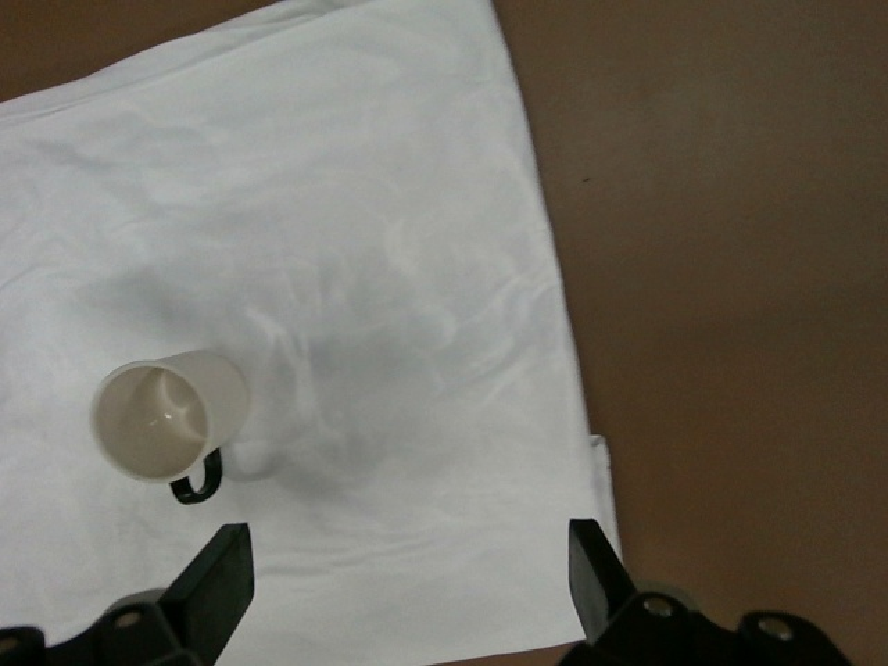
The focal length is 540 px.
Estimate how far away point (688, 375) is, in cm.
47.5
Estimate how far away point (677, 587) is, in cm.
50.6
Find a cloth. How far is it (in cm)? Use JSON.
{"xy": [294, 190], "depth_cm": 45.0}
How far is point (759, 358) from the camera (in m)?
0.470
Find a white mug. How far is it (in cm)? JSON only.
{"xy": [164, 415], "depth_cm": 45.5}
